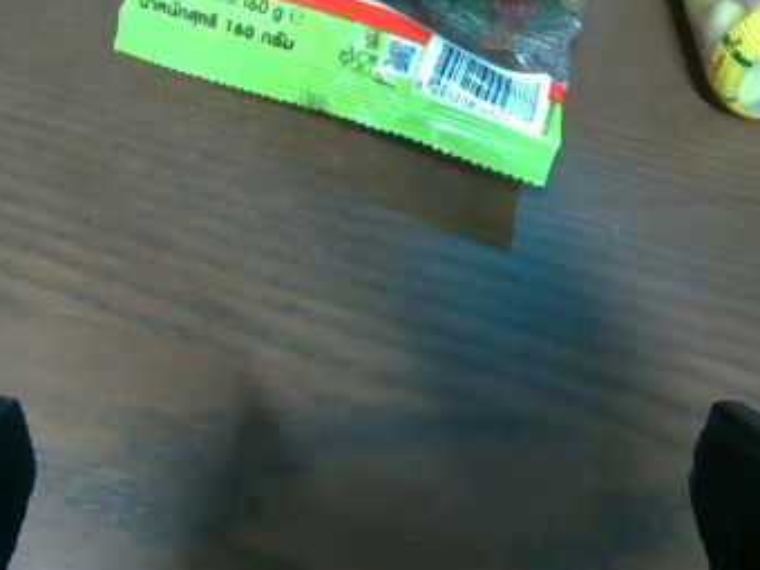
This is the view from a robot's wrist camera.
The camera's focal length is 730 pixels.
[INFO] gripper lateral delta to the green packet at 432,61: right by 2.2 centimeters
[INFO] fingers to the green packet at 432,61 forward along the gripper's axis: 13.8 centimeters
